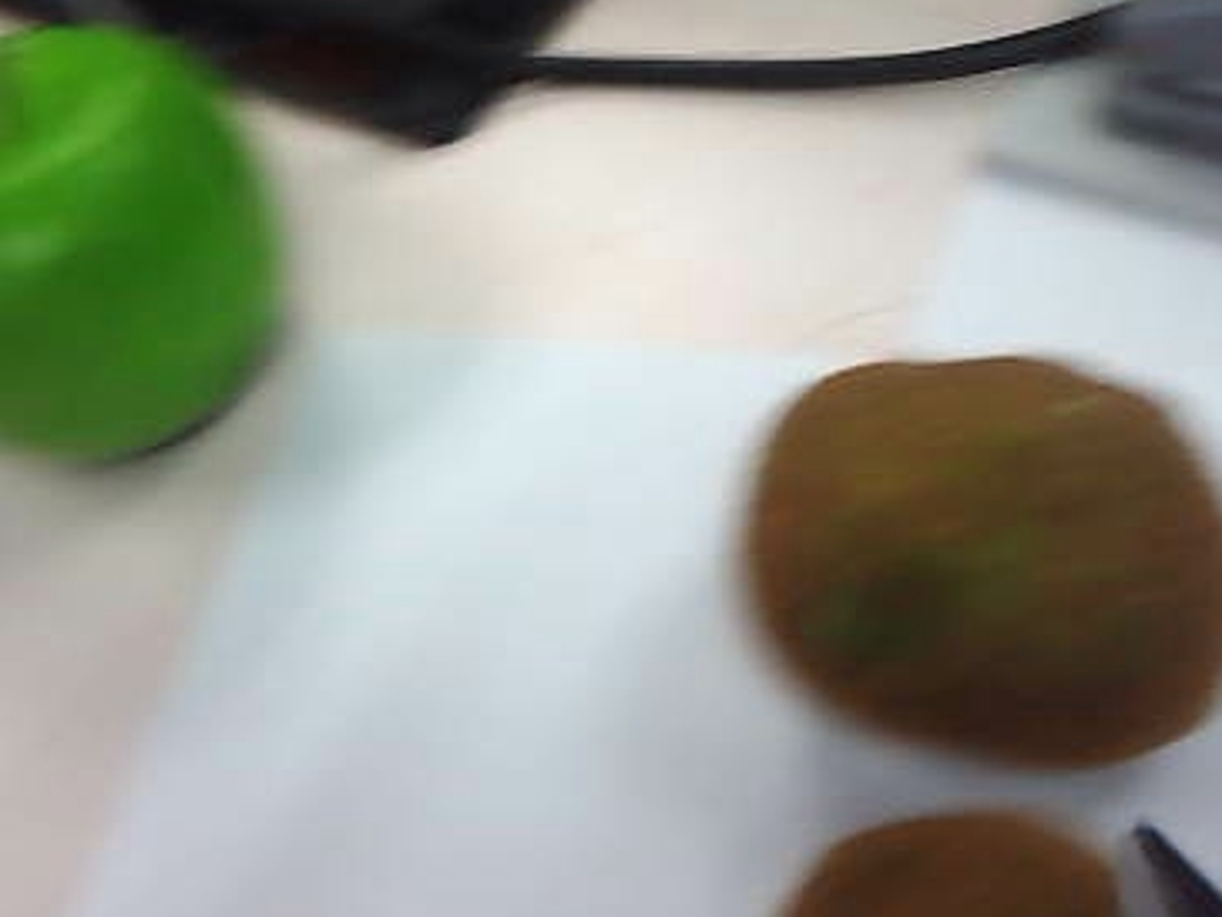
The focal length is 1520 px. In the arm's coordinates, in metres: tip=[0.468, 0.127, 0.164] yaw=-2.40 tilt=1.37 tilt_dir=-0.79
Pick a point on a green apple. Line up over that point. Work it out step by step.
Green apple: pixel (48, 226)
Spot straight below the gripper: below the image
Error right in the image ≈ -0.104 m
Error up in the image ≈ 0.136 m
Image right, in the arm's axes = (cos(yaw), sin(yaw)) = (cos(-2.40), sin(-2.40)) = (-0.737, -0.675)
Image up, in the arm's axes = (-sin(yaw), cos(yaw)) = (0.675, -0.737)
Move = error right × image right + error up × image up = -0.104 × (-0.737, -0.675) + 0.136 × (0.675, -0.737) = (0.168, -0.030) m
New position = tip + move = (0.468, 0.127) + (0.168, -0.030) = (0.636, 0.097) m
Length of the move = √(0.168² + (-0.030)²) = 0.171 m
Lined up before the move (within 0.02 m)? 0.171 ≥ 0.02, so no
